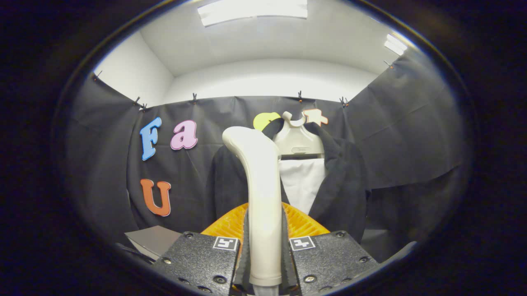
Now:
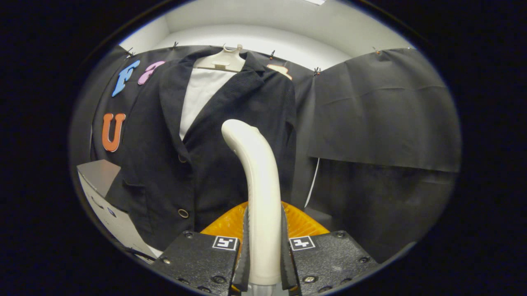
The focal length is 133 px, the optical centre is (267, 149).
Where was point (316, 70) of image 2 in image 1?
[342, 100]
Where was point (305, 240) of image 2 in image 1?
on the gripper
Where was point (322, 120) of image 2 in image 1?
[368, 153]
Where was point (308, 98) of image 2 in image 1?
[346, 134]
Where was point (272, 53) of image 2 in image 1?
[300, 94]
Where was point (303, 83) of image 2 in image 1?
[337, 120]
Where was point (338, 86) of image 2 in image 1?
[371, 117]
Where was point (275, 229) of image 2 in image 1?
on the gripper
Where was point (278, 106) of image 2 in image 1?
[365, 175]
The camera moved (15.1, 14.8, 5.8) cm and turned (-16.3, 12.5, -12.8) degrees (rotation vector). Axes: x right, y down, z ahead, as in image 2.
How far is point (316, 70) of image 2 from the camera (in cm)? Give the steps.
In image 1: (342, 100)
Lens distortion: too large to triangulate
Depth by eye ≈ 84.1 cm
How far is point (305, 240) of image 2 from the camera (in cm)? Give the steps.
In image 1: it moves with the camera, so can't triangulate
Depth by eye ≈ 6.1 cm
